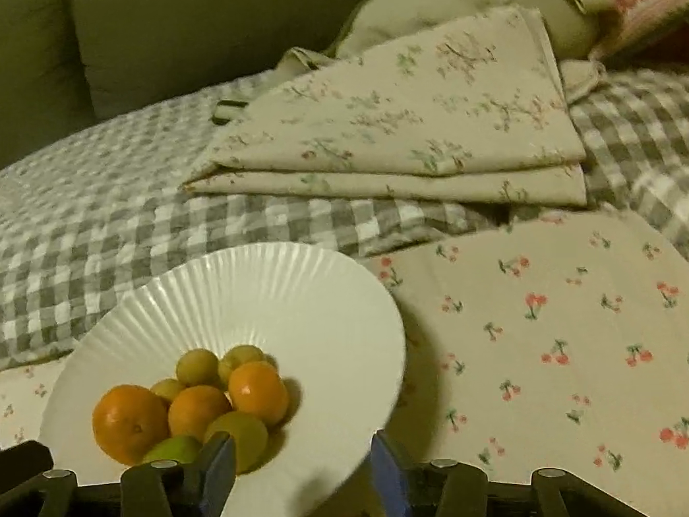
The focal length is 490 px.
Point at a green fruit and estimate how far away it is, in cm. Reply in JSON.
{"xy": [250, 434], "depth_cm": 22.4}
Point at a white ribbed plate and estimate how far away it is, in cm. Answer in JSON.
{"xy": [304, 304], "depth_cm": 28.5}
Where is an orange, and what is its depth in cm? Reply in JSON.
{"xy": [129, 420], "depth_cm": 23.2}
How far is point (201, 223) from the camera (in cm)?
35.3
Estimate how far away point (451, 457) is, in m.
0.216
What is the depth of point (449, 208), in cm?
30.4
